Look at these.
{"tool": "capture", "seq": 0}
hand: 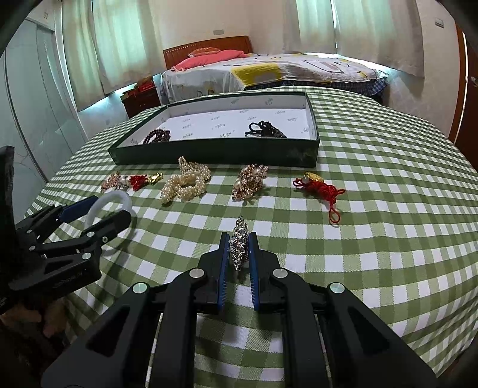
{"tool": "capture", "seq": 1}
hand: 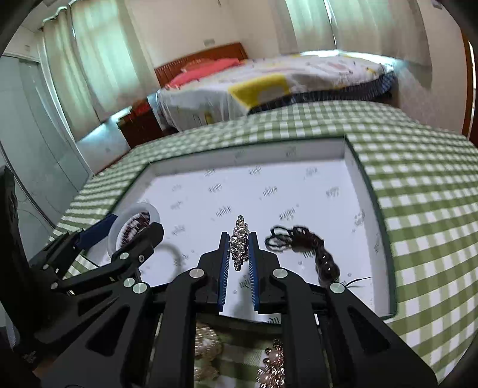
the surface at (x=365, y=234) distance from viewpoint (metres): 0.14
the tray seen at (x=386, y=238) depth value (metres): 0.10
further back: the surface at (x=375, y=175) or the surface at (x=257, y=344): surface at (x=375, y=175)
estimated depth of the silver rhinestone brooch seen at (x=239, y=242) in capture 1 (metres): 0.13
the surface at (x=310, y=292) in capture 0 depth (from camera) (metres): 0.06
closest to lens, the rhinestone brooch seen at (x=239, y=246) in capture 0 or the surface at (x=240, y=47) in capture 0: rhinestone brooch seen at (x=239, y=246) in capture 0
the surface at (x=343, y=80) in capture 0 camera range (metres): 0.80
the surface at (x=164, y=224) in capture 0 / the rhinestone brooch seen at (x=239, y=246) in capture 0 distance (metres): 0.08
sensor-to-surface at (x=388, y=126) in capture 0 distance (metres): 0.26
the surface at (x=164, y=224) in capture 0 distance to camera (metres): 0.16
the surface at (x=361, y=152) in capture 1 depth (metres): 0.22
